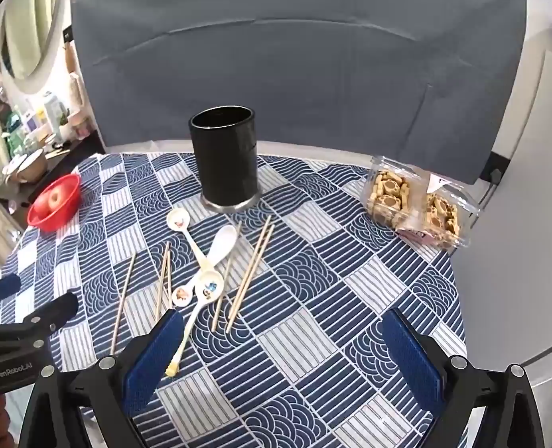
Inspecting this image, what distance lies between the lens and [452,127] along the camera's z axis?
425 mm

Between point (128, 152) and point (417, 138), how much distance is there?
77.4 cm

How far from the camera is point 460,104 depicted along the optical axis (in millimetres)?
379

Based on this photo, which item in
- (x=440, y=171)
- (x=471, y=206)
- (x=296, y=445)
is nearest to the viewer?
(x=296, y=445)

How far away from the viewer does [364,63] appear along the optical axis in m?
0.394

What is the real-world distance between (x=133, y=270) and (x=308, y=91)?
1.581 ft

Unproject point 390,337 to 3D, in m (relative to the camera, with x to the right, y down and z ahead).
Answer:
(0.053, 0.051, 0.095)

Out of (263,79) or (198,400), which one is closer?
(198,400)

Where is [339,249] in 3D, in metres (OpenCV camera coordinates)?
(0.098, 0.039, 0.371)

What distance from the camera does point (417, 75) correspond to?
1.233 ft

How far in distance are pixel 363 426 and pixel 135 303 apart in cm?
34.3

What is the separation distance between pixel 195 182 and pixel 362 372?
17.80 inches

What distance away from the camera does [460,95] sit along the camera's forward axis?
0.368 metres

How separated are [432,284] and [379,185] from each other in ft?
0.652

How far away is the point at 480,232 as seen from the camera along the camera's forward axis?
539mm

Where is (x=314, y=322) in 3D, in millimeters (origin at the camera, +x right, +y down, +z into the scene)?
(49, 122, 287)

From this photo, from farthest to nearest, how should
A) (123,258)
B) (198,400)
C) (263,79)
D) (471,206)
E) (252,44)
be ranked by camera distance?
(263,79), (252,44), (123,258), (471,206), (198,400)

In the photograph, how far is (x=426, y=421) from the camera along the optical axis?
18.2cm

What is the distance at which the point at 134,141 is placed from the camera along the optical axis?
653 mm

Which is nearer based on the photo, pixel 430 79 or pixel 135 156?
pixel 430 79

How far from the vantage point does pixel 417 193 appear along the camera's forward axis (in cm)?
41.7

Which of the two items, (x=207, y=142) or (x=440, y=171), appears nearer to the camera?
(x=207, y=142)

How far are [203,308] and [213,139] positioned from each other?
234mm
